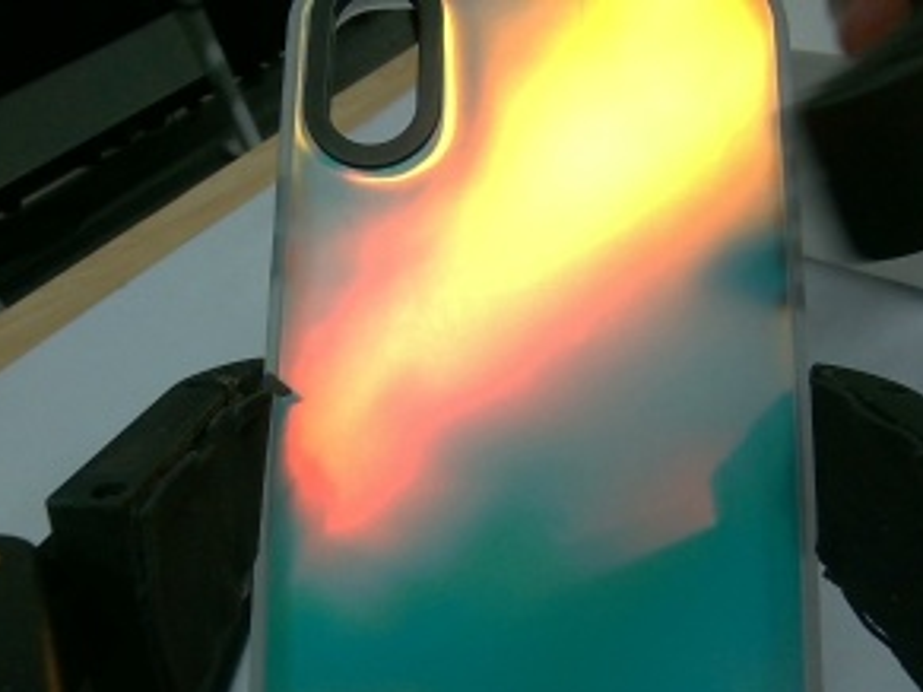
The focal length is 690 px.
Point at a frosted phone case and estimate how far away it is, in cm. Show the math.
Location: (528, 604)
Endpoints: (283, 380), (794, 380)
Size in the image = 794 - 283 = 511 px
Actual size ≈ 6.3 cm
Distance from the camera = focal length · actual size / size in the image = 690 · 6.3 / 511 = 8.5 cm
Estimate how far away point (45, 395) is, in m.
0.34
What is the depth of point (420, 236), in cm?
8.7
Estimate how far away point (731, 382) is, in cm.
8.5
